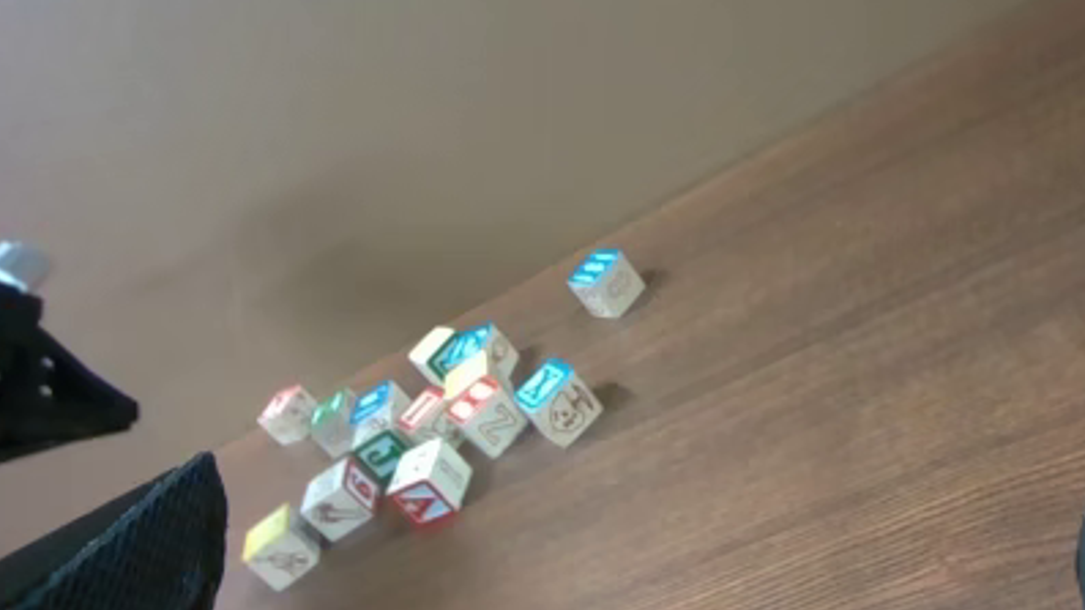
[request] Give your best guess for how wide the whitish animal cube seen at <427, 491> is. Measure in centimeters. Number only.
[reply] 4.0
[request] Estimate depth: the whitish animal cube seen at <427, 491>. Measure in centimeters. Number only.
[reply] 46.6
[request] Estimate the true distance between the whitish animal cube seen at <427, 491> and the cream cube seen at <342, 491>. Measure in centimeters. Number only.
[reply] 7.9
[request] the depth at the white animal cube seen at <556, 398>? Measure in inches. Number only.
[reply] 18.1
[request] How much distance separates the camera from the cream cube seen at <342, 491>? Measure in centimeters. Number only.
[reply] 51.3
